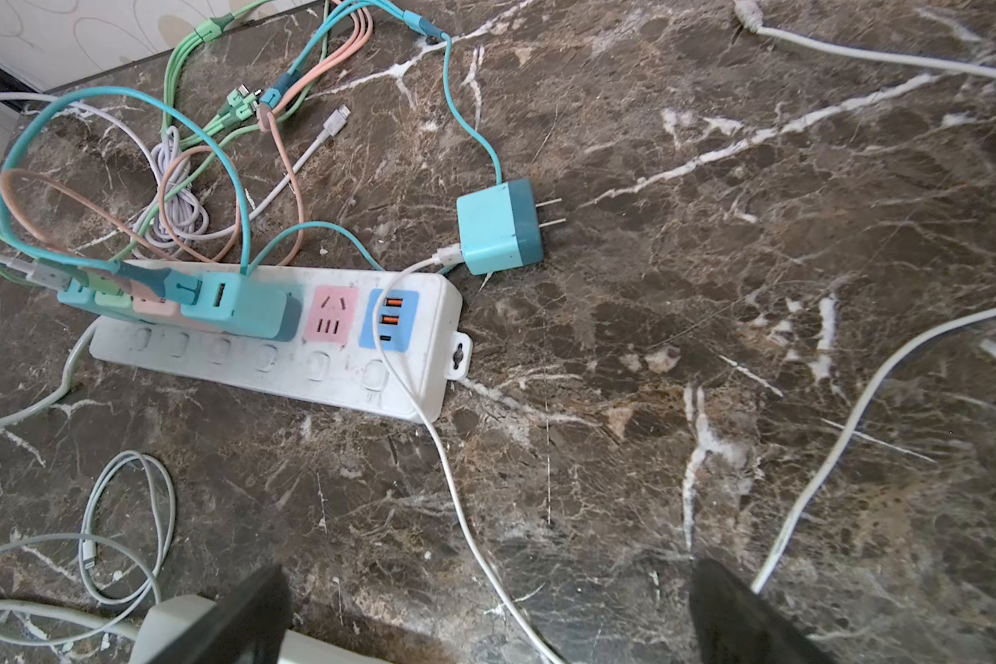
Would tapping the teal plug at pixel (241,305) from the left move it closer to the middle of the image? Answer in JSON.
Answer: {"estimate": "yes"}
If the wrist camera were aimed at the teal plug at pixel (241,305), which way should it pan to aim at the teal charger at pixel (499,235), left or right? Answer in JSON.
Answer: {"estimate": "right"}
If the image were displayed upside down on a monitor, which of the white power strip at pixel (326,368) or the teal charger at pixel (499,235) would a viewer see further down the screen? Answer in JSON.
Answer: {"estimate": "the teal charger"}
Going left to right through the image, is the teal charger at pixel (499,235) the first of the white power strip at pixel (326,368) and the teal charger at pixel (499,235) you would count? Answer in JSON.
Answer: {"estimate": "no"}
